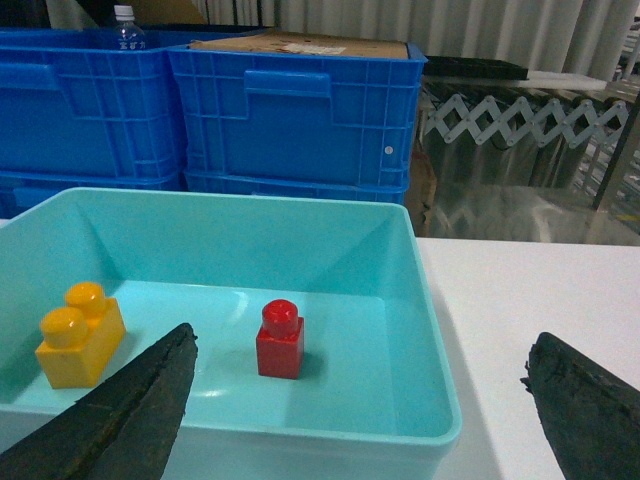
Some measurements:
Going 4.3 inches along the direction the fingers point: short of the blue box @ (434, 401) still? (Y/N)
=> N
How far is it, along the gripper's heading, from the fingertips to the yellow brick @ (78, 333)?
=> ~0.13 metres
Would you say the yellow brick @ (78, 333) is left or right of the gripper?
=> left
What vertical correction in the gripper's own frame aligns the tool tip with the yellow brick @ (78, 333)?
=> down: 0.12 metres
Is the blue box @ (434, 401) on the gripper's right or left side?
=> right
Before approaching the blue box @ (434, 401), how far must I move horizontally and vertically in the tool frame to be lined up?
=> right: 0.04 metres / down: 0.09 metres
